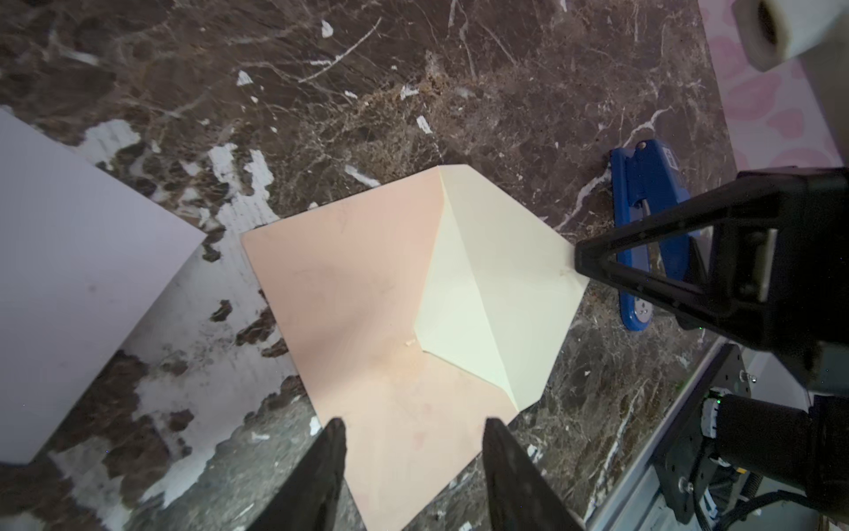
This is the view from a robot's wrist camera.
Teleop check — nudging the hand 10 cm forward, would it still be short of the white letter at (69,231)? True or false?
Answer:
False.
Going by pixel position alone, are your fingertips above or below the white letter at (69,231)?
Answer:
Below.
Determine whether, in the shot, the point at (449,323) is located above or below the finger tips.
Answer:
Above.
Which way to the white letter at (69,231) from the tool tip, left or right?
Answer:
Left.
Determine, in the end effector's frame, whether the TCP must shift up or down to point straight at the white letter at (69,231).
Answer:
Up.
